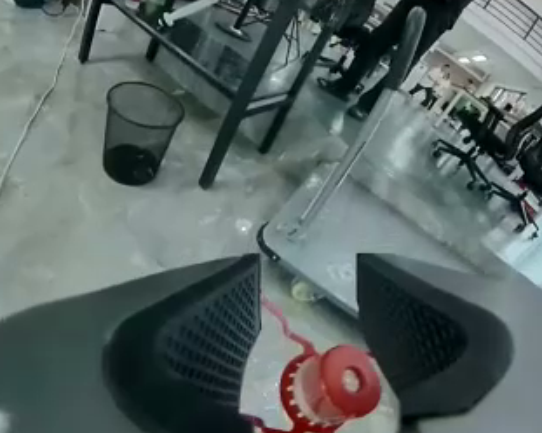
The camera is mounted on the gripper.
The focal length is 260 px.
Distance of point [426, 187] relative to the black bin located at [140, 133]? 52.1 inches
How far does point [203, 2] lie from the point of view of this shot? 32.4 inches
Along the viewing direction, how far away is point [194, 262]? 30.8 inches
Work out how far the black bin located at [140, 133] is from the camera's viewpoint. 26.0 inches
